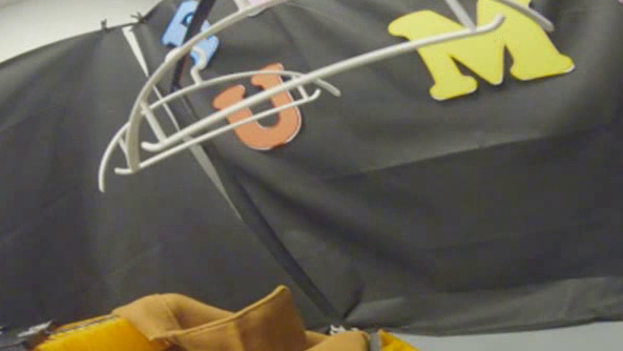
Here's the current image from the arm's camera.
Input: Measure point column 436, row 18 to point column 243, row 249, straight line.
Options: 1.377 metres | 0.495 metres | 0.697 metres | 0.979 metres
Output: 0.979 metres
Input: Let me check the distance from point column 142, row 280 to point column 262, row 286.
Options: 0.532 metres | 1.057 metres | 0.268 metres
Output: 0.532 metres
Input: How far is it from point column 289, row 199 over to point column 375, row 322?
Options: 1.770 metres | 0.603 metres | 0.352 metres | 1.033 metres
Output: 0.603 metres
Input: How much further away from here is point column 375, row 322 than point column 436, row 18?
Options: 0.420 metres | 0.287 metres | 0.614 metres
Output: 0.420 metres
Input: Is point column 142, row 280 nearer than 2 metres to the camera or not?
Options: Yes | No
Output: Yes
